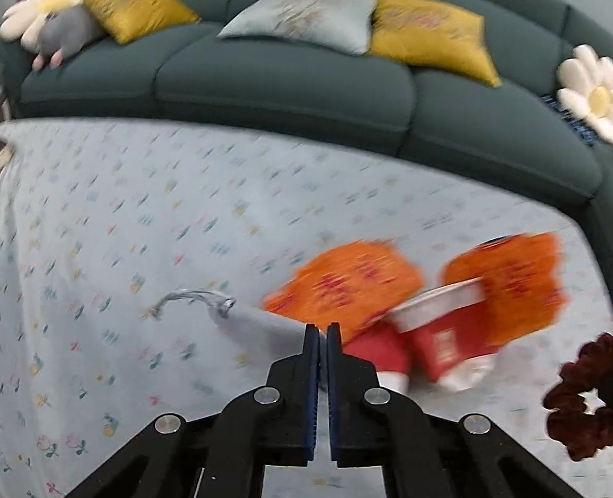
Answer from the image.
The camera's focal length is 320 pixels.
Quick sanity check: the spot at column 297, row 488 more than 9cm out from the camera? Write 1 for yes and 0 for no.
1
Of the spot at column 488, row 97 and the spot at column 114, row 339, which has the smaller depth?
The spot at column 114, row 339.
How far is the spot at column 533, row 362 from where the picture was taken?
Approximately 26.4cm.
